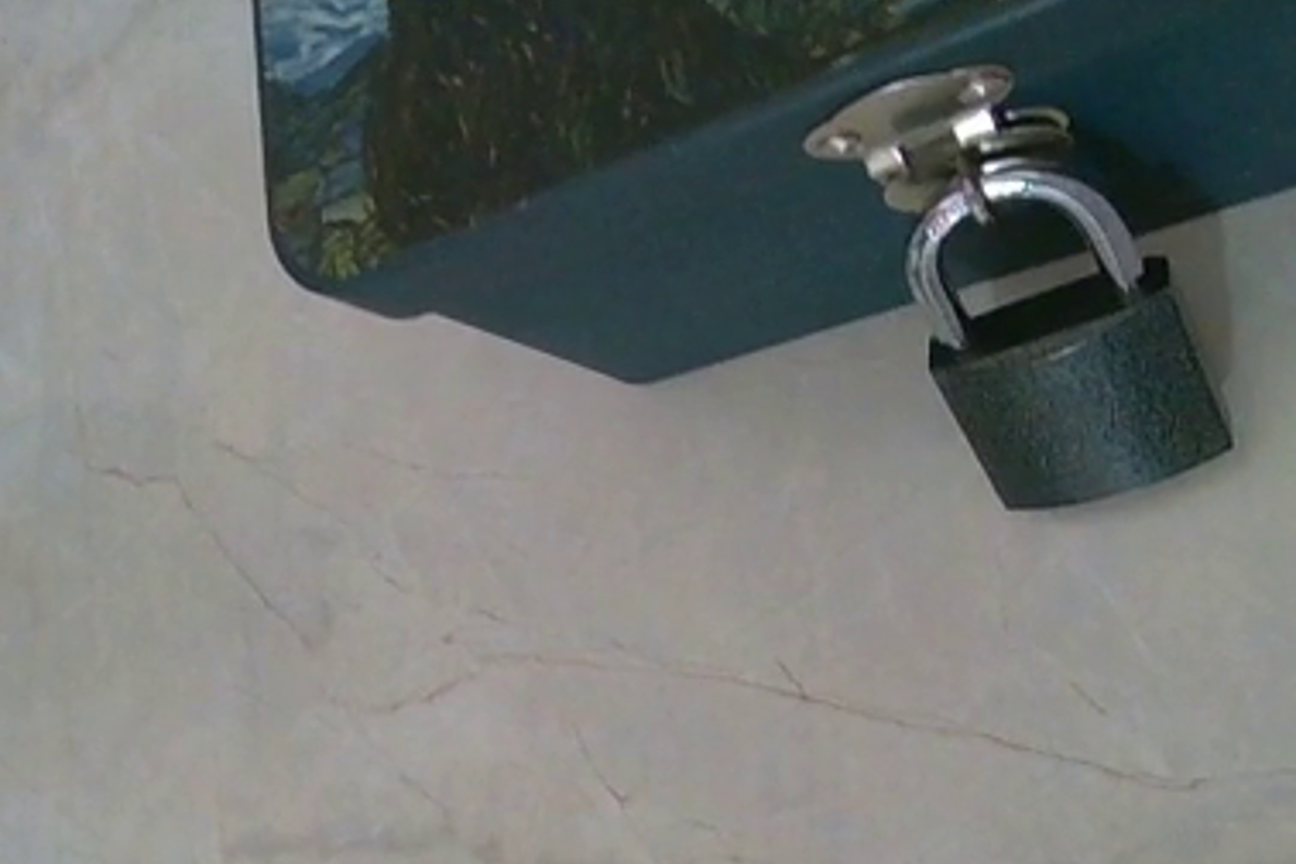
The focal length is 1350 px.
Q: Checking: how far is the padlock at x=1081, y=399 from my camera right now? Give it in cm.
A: 17.3
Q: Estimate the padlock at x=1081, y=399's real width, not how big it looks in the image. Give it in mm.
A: 30
